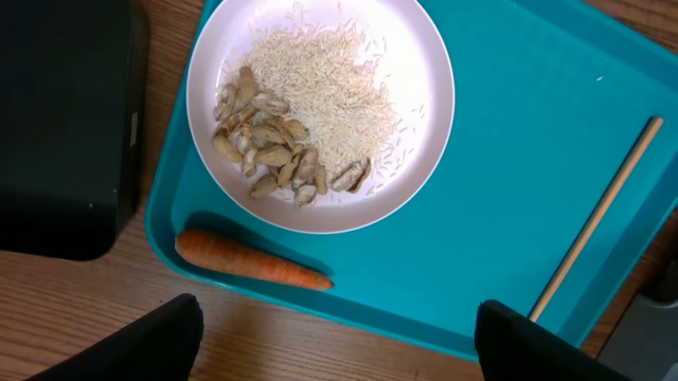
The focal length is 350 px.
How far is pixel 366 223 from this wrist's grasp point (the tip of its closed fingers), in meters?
0.175

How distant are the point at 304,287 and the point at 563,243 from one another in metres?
0.240

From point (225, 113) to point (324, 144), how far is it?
7.4 centimetres

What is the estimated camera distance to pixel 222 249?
261 mm

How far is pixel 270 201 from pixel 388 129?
4.19 inches

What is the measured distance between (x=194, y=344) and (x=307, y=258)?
203 millimetres

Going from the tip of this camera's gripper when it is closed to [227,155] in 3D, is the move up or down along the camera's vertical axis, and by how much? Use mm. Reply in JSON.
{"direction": "up", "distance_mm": 60}

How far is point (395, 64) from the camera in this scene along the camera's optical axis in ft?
0.823

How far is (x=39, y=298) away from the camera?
0.281 metres

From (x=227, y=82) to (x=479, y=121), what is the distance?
19.5 cm

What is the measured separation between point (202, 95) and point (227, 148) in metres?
0.039

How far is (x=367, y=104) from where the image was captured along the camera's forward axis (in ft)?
0.830

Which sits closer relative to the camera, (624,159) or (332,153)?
(332,153)

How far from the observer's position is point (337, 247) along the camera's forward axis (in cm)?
29.4

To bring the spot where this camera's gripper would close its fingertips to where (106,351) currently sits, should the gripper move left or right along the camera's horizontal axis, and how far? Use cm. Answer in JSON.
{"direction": "left", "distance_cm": 4.1}

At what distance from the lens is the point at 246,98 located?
0.240 metres

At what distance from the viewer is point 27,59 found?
0.753ft

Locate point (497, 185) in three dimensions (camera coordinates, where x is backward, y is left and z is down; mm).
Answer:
(-293, -134, -5)

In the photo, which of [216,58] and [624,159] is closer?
[216,58]

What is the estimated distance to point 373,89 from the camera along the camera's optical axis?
252mm

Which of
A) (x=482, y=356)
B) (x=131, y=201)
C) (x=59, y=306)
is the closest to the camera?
(x=482, y=356)

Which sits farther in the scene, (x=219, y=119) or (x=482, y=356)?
(x=219, y=119)

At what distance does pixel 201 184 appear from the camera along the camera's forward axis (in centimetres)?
26.7

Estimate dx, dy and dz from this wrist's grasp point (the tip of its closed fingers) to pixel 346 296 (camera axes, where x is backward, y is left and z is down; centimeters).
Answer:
(-21.4, -0.7, 6.1)

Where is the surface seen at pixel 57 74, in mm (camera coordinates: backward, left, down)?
(-234, 194, -80)

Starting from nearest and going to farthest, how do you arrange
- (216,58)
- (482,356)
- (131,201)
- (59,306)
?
(482,356) < (216,58) < (131,201) < (59,306)

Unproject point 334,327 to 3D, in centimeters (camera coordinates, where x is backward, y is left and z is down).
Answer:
(-31.9, 0.5, 12.7)
